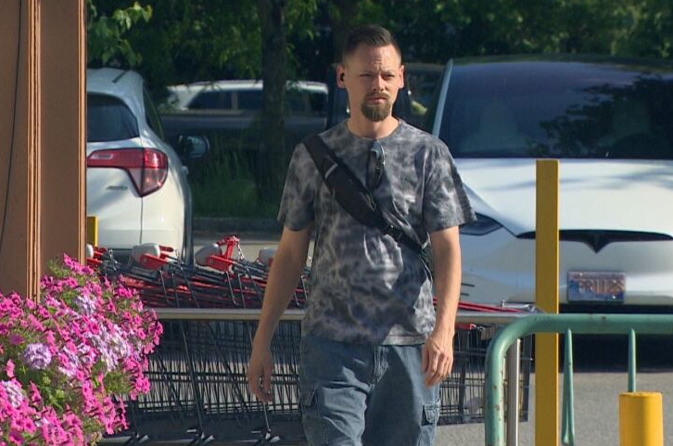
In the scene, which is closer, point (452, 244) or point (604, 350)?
point (452, 244)

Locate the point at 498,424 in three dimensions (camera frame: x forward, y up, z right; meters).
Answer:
(8.44, -0.57, 0.46)

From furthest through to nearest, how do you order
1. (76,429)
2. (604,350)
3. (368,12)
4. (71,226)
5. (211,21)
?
(368,12) → (211,21) → (604,350) → (71,226) → (76,429)

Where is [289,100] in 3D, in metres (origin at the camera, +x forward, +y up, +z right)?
(47.44, 1.94, -0.74)

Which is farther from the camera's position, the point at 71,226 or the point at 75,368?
the point at 71,226

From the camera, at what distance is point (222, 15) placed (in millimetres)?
40161

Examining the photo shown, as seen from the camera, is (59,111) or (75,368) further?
(59,111)

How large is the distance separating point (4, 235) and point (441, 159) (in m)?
1.80

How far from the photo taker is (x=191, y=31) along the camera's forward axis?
1627 inches

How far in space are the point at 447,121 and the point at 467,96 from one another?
1.53ft

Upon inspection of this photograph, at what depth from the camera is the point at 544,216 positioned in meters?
11.6

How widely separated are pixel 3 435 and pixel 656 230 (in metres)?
10.4

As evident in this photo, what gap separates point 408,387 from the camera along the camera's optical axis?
8218 mm

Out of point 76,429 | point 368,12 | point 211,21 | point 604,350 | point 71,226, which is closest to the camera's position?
point 76,429

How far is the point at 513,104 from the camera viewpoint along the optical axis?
19.7 meters

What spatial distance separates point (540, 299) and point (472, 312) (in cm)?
148

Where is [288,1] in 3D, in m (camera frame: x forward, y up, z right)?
(39.07, 2.89, -0.62)

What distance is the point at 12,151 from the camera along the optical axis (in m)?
9.55

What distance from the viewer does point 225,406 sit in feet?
33.4

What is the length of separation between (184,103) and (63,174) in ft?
148

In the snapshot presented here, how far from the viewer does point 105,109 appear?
19.8 meters

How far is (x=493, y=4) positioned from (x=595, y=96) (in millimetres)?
32048

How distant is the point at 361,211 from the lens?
8188 millimetres
